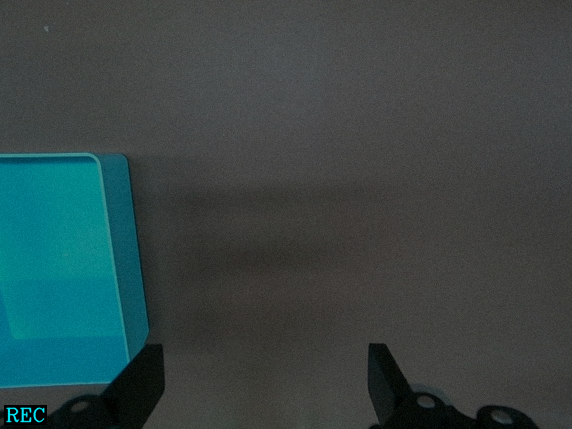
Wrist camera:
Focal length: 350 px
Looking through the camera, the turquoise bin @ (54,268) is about 53.8 centimeters away.
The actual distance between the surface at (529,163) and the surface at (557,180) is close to 5.6 centimeters.
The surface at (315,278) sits 56.1 centimeters from the camera.
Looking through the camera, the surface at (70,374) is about 49.6 centimeters away.
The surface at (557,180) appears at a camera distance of 53.2 centimeters.
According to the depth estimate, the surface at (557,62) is 48.3 centimeters from the camera.
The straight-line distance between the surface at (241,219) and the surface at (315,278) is 15.4 centimeters.
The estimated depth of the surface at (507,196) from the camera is 53.6 centimeters.
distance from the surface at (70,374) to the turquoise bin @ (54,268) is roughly 16.2 centimeters
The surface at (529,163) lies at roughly 52.3 centimeters from the camera.
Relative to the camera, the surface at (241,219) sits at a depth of 52.8 centimeters.
